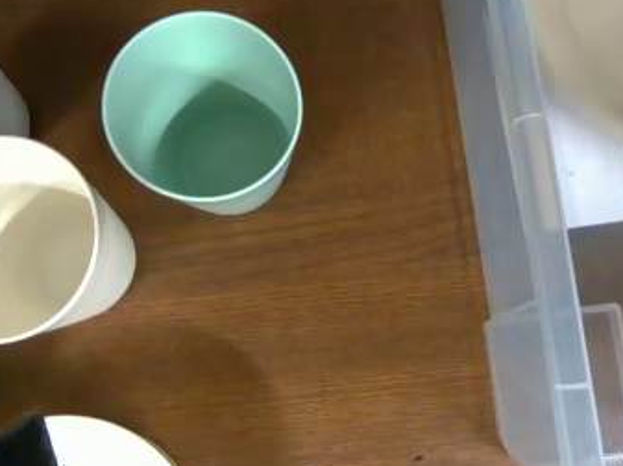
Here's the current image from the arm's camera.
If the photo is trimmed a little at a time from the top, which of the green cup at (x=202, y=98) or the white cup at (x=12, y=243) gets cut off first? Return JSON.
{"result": "the green cup"}
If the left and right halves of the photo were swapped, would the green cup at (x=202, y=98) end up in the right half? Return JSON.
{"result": "yes"}
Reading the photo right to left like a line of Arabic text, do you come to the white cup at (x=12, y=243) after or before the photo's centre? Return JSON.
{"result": "after"}
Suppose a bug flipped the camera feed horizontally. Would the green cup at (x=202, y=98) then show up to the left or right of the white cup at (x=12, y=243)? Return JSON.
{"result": "left"}
